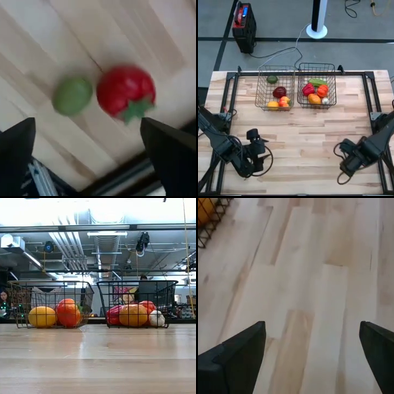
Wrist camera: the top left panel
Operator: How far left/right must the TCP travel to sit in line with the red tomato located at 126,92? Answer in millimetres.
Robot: 44mm right.
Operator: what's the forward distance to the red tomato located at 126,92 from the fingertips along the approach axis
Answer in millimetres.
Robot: 91mm.
